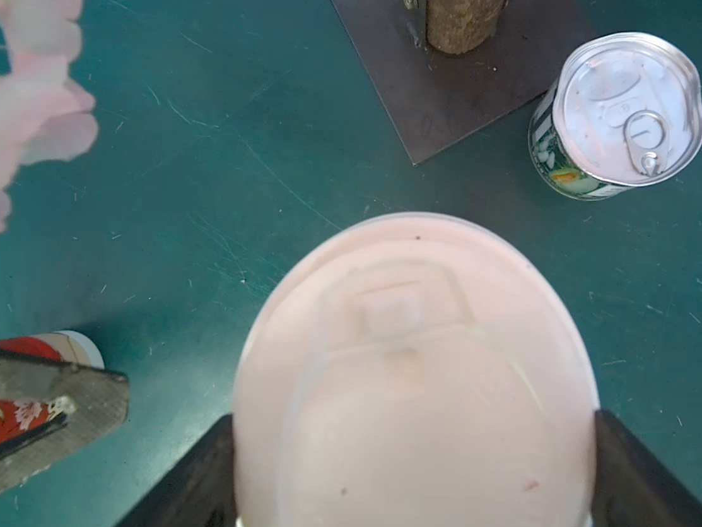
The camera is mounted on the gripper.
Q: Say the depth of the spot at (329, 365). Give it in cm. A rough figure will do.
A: approx. 9 centimeters
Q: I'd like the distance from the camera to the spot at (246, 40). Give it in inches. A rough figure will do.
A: approx. 12 inches
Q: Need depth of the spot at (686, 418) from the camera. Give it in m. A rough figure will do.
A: approx. 0.24 meters
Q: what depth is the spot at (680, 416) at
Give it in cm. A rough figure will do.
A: approx. 24 centimeters
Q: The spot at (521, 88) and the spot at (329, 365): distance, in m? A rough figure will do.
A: approx. 0.24 meters
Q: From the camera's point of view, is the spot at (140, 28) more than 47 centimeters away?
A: no
